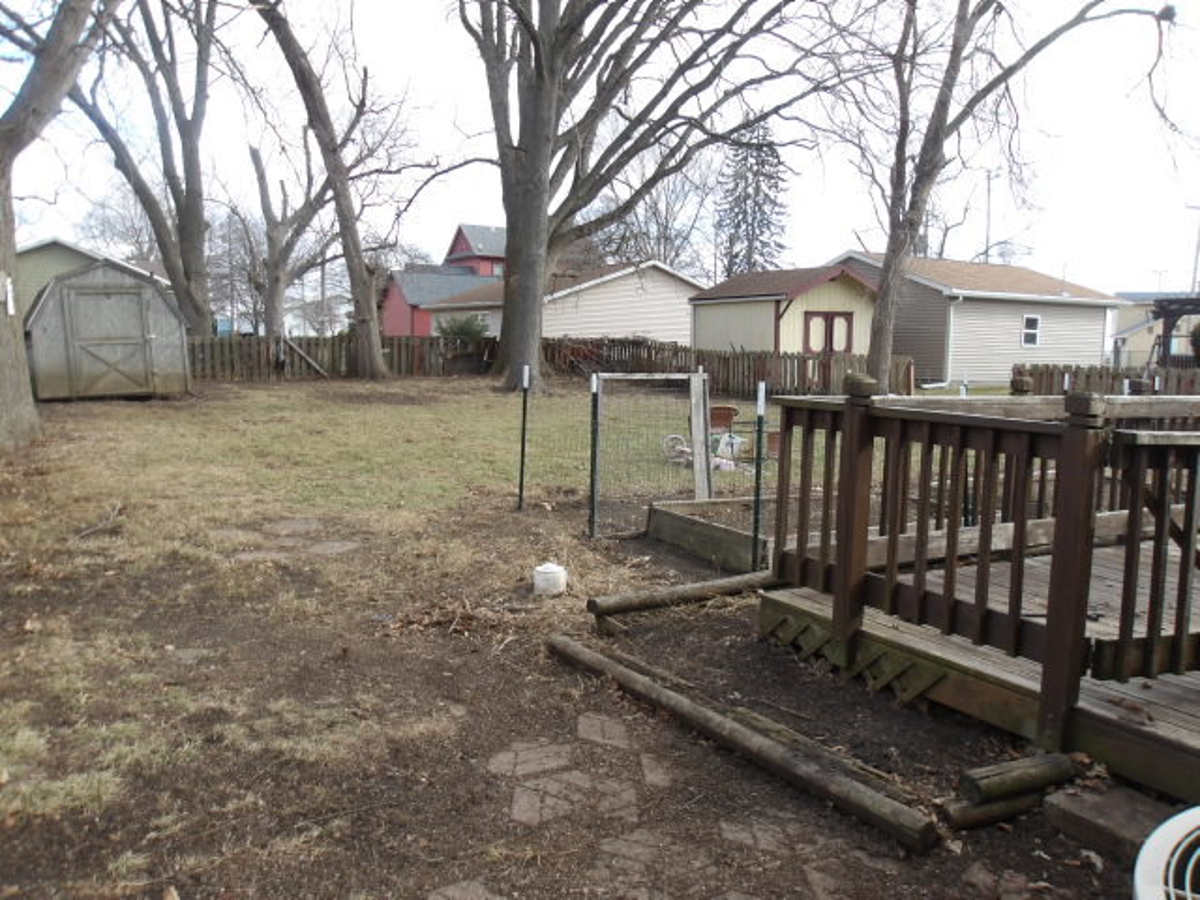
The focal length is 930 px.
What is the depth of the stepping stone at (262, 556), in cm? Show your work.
Endpoints: (235, 555), (291, 558)
Real span: about 35.8 cm
Apparent span = sqrt((291 - 235)^2 + (558 - 555)^2) = 56 px
Distance from the camera = focal length * real span / apparent span = 930 * 35.8 / 56 = 594.5 cm
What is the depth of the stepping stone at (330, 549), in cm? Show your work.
Endpoints: (308, 548), (357, 548)
Real span: about 32.0 cm
Apparent span = 357 - 308 = 49 px
Distance from the camera = focal length * real span / apparent span = 930 * 32.0 / 49 = 607.3 cm
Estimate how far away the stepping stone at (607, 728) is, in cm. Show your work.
Endpoints: (576, 726), (630, 739)
Real span: about 20.6 cm
Apparent span = sqrt((630 - 576)^2 + (739 - 726)^2) = 56 px
Distance from the camera = focal length * real span / apparent span = 930 * 20.6 / 56 = 342.1 cm
